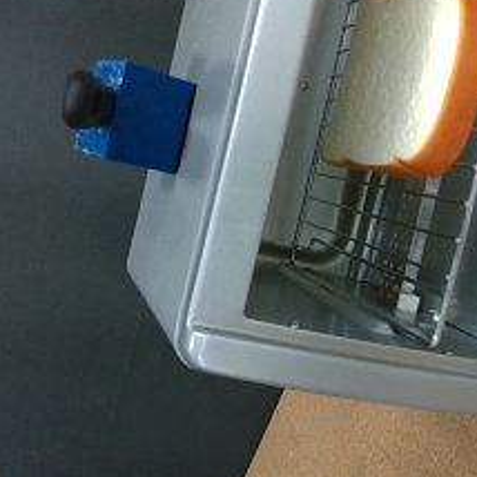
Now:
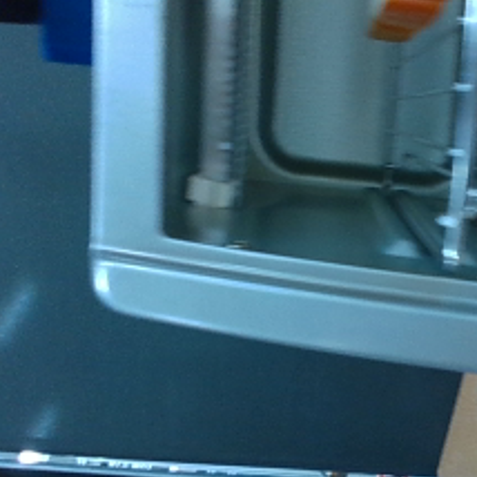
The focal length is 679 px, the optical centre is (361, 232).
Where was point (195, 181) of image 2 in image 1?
hidden
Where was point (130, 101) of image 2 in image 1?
[237, 222]
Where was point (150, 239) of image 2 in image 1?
[235, 319]
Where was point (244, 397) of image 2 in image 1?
[53, 439]
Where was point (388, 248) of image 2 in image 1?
[375, 327]
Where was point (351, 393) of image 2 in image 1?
[164, 432]
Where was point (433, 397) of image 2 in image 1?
[239, 433]
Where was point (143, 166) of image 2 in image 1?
[239, 267]
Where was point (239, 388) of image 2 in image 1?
[50, 430]
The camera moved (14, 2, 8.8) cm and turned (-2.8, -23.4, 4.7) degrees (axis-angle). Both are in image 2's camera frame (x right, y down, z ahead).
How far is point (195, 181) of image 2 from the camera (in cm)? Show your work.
Same point in image 1: hidden, so can't triangulate
Depth ≈ 29.2 cm
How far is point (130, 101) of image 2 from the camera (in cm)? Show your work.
Same point in image 1: (237, 222)
Lens distortion: small
Without the rotation = (237, 222) rotated by (2.8, 23.4, -4.7) degrees = (516, 187)
Disparity in x = 516 - 130 = 386 px
Pixels from centre = 516 - 361 = 155 px
Depth = (focal length · move right - pixels from centre · move ahead) / disparity = (679 · 14 - 155 · 8.8) / 386 = (9506 - 1364) / 386 = 8142 / 386 = 21.1 cm
